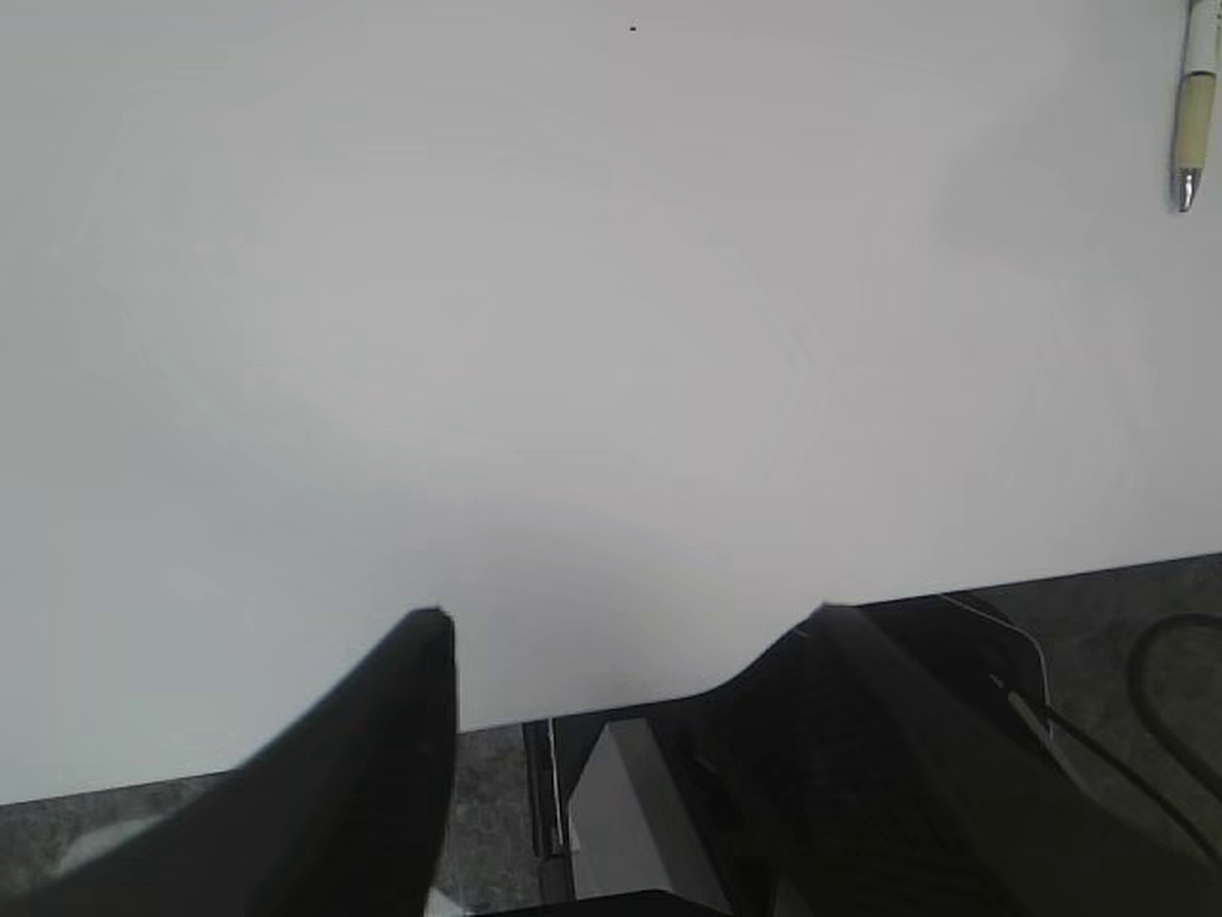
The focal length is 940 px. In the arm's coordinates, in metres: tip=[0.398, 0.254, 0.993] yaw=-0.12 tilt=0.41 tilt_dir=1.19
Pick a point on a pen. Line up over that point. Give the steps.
Pen: at (1198, 81)
Spot straight below the gripper: (551, 531)
Gap right in the picture ~ 0.247 m
Gap up in the picture ~ 0.174 m
Picture right, in the arm's axes = (cos(yaw), sin(yaw)) = (cos(-0.12), sin(-0.12)) = (0.993, -0.120)
Picture up, in the arm's axes = (-sin(yaw), cos(yaw)) = (0.120, 0.993)
Move = gap right * picture right + gap up * picture up = 0.247 * (0.993, -0.120) + 0.174 * (0.120, 0.993) = (0.266, 0.143) m
Goal = tip + move = (0.398, 0.254) + (0.266, 0.143) = (0.664, 0.397) m
Distance to move = sqrt(0.266**2 + 0.143**2) = 0.302 m
Lined up before the move (within 0.02 m)? 0.302 >= 0.02, so no
